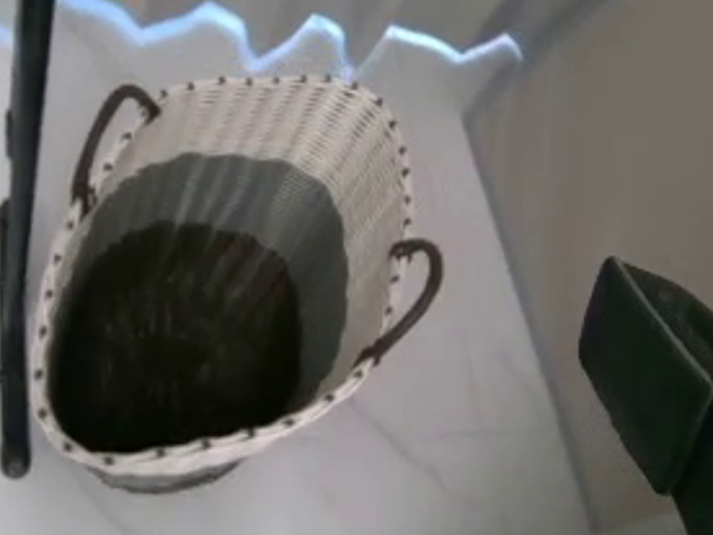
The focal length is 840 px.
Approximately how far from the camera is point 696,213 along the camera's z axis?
4.039ft

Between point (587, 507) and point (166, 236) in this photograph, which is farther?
point (587, 507)

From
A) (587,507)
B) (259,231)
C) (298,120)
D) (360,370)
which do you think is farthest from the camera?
(587,507)

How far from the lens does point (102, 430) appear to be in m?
1.104

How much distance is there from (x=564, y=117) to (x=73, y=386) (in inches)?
34.80

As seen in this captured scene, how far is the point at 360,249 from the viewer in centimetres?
98.3

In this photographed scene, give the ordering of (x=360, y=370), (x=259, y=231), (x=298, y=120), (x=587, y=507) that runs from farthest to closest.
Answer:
(x=587, y=507), (x=259, y=231), (x=298, y=120), (x=360, y=370)

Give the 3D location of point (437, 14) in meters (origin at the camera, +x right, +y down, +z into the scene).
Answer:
(0.136, -0.452, 1.564)

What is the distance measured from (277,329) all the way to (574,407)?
52.5 centimetres

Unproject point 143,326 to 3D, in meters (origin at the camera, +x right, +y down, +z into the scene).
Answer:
(-0.308, 0.085, 1.171)

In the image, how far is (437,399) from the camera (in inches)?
52.58

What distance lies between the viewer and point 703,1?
1.228 meters

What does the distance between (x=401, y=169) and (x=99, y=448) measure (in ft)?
1.818

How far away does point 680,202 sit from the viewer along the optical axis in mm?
1254

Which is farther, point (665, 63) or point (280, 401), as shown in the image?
point (665, 63)

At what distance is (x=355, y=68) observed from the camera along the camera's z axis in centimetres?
156.6

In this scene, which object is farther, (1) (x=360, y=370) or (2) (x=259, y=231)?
(2) (x=259, y=231)

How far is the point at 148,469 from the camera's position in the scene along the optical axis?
0.714 meters

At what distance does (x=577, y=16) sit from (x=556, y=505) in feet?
2.520

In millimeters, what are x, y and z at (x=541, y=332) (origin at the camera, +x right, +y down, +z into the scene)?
(296, 108, 1448)

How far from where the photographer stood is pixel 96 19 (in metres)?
1.381

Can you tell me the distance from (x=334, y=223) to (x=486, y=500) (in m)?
0.524

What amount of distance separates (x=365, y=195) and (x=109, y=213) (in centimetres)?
29.9
